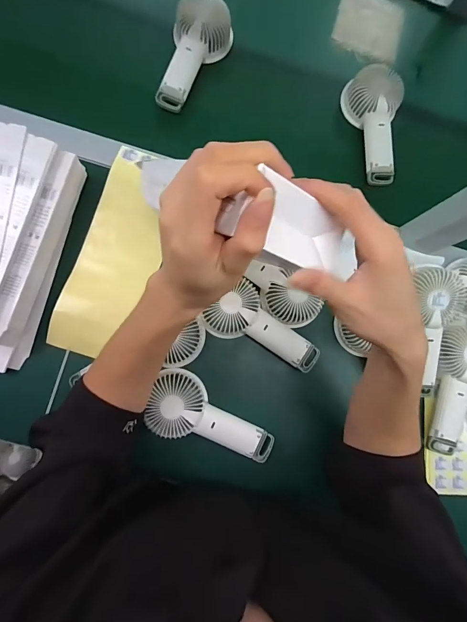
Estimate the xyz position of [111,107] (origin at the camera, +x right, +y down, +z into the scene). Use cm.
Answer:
(-18.9, -31.7, 52.6)

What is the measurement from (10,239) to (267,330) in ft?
1.095

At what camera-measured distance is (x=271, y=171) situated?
20.5cm

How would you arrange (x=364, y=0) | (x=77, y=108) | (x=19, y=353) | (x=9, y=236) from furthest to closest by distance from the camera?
(x=364, y=0), (x=77, y=108), (x=19, y=353), (x=9, y=236)

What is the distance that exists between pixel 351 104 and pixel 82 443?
0.590m

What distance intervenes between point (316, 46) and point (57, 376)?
64.7cm

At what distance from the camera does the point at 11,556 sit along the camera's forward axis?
0.218 meters

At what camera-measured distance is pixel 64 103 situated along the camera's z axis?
1.609 ft

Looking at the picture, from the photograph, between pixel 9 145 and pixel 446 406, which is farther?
pixel 446 406

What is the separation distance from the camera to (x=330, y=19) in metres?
0.549

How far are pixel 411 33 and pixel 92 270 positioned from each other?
642 millimetres

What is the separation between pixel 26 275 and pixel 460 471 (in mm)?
638

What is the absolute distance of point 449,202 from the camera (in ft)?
1.348

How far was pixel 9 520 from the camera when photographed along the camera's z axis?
0.803 feet

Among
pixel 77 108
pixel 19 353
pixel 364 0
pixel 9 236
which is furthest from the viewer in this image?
pixel 364 0

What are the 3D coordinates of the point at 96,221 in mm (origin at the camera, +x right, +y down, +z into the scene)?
(-193, -127, 475)

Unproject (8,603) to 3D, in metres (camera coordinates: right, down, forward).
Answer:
(-0.126, 0.165, 0.190)

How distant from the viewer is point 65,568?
0.220 metres

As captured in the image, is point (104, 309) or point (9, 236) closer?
point (9, 236)

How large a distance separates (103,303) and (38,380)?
0.133 metres

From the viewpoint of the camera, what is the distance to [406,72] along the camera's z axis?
21.98 inches

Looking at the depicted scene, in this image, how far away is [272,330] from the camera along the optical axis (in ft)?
1.503

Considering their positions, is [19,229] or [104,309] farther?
[104,309]
